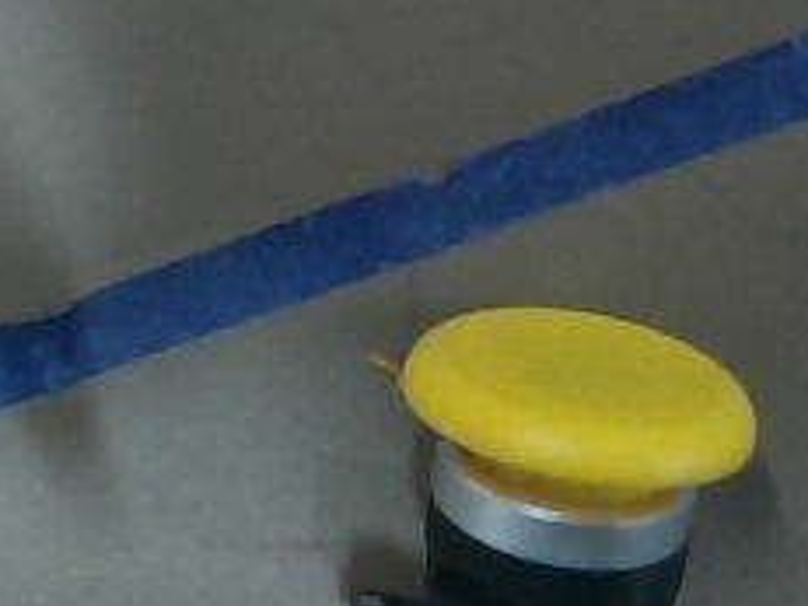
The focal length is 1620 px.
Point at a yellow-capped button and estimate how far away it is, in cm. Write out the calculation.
Location: (589, 401)
Edges: (414, 348), (746, 458)
Size in the image = sqrt((746 - 414)^2 + (458 - 348)^2) = 350 px
True size ≈ 3.5 cm
Depth = focal length * true size / size in the image = 1620 * 3.5 / 350 = 16.2 cm
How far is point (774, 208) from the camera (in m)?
0.191
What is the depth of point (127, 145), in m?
0.186
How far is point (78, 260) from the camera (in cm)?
18.8
